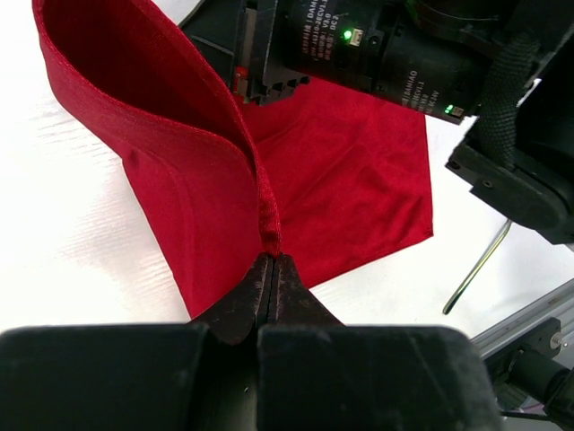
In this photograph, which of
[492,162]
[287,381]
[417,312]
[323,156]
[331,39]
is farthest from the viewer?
[417,312]

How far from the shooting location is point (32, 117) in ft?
0.79

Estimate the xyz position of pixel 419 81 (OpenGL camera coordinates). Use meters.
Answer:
(0.061, 0.065, -0.163)

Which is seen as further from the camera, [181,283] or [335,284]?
[335,284]

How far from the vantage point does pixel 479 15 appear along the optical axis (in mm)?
129

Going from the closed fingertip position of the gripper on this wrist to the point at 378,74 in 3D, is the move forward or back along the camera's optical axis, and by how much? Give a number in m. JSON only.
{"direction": "forward", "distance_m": 0.022}

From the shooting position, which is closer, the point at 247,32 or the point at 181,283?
the point at 247,32

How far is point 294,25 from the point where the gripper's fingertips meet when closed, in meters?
0.12

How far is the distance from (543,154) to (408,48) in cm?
7.3

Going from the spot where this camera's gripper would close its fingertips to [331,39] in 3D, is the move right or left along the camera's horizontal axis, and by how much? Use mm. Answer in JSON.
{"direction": "right", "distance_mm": 27}

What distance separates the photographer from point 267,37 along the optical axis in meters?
0.18

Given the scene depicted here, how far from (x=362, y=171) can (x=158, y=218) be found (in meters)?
0.20

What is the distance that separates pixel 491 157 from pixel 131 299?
28.1 centimetres

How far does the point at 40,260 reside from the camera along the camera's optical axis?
264mm

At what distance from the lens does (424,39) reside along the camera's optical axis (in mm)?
155

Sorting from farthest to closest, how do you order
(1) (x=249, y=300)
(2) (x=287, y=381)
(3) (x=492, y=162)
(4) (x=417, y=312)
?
1. (4) (x=417, y=312)
2. (3) (x=492, y=162)
3. (1) (x=249, y=300)
4. (2) (x=287, y=381)

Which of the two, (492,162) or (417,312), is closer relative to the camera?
(492,162)

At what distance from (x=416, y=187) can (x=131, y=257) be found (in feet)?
0.96

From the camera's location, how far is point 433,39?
0.15 meters

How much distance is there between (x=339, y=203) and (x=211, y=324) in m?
0.28

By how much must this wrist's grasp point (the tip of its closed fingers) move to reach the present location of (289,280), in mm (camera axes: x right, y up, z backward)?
(6, -2, 42)

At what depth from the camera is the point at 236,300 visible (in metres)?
0.09

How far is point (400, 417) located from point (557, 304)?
2.233ft

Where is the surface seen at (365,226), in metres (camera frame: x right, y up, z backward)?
(0.080, -0.006, -0.368)

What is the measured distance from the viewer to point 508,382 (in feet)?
1.72

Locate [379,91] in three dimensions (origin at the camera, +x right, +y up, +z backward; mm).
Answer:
(46, 67, -180)

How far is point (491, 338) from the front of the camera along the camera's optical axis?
0.50 metres
